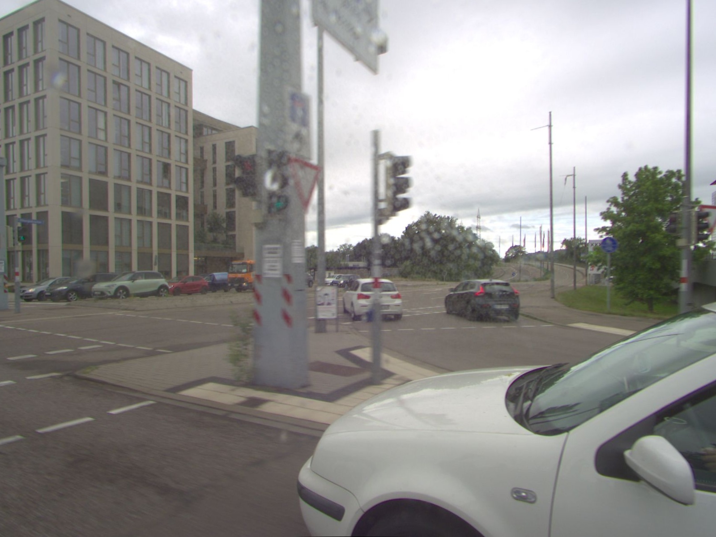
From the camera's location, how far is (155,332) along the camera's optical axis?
464 inches

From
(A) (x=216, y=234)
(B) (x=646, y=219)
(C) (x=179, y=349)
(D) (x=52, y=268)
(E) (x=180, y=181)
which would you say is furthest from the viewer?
(A) (x=216, y=234)

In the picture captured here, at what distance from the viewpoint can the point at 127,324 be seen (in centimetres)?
1321

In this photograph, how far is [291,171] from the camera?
18.5 ft

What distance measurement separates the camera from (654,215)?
956 inches

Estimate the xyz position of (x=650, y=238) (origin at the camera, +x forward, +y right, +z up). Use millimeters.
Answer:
(24767, 16195, 1609)

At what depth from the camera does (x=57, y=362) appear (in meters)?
7.74

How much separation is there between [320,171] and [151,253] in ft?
164

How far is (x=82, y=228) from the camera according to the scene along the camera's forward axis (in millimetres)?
43547

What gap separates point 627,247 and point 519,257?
2169 inches

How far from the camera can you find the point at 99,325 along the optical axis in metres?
12.9

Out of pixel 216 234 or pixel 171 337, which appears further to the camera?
pixel 216 234

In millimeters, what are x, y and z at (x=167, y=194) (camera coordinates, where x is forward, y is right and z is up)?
(52708, -23048, 8581)

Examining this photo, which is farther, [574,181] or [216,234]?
[216,234]

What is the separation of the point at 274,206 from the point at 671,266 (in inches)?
1049

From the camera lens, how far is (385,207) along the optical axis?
613cm

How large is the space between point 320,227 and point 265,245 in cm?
5895

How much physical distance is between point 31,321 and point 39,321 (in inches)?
8.3

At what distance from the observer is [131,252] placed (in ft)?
159

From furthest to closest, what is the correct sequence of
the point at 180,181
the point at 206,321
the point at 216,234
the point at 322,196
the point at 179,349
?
the point at 216,234 → the point at 180,181 → the point at 206,321 → the point at 322,196 → the point at 179,349

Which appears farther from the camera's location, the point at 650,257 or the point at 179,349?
the point at 650,257

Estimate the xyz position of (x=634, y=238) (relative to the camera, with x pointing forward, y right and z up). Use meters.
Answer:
(25.50, 15.79, 1.62)

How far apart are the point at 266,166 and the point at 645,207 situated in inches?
1006
